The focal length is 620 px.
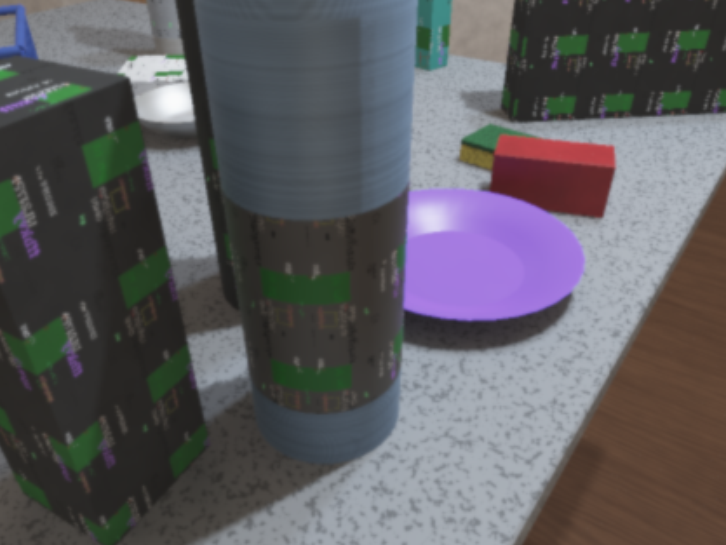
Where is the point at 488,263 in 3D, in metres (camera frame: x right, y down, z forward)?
(0.099, -0.007, 0.498)

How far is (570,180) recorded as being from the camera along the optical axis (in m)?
0.552

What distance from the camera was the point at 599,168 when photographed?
53.9 cm

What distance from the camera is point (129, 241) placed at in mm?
254

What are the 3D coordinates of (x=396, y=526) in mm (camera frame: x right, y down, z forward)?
(16, 127, 312)

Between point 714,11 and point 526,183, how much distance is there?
1.120ft

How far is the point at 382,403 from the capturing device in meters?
0.335

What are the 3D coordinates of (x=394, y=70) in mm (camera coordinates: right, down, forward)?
(12, -76, 236)

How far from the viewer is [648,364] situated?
174.1cm

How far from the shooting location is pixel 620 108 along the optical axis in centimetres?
75.3

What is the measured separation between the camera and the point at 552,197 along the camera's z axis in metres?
0.565

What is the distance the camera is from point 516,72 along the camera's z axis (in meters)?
0.727

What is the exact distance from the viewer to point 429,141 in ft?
2.323
